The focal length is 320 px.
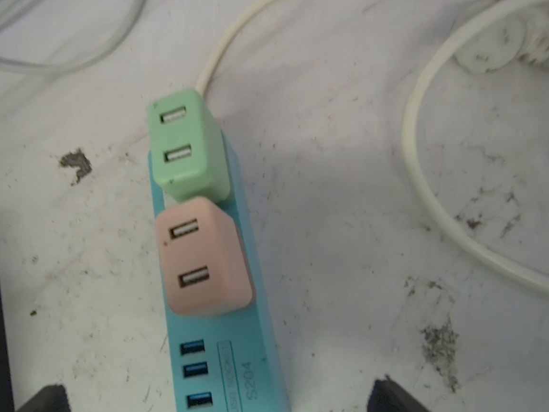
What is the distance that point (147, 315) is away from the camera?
0.19 meters

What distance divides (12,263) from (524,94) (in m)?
0.34

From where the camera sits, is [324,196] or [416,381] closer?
[416,381]

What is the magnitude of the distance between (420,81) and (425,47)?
0.04 m

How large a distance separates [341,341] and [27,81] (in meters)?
0.32

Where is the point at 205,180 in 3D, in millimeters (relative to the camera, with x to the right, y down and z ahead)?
(-30, -10, 133)

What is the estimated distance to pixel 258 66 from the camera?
0.753 feet

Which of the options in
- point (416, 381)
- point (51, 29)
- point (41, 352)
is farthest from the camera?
point (51, 29)

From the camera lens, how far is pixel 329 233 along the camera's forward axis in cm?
19.2

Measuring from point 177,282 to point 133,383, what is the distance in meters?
0.11

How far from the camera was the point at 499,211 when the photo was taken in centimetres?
18.6

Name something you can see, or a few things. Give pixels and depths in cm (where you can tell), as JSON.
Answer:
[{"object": "blue strip", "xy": [234, 399], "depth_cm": 14.4}, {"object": "green plug", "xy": [186, 146], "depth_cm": 13.2}, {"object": "white cable", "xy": [410, 136]}]

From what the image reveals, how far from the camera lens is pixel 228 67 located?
9.17 inches

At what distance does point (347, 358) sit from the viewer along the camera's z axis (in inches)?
6.82

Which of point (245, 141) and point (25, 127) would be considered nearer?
point (245, 141)

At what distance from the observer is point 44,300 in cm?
20.0

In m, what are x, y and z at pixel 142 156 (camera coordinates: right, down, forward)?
(-0.096, -0.034, 0.222)

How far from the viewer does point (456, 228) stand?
0.588ft
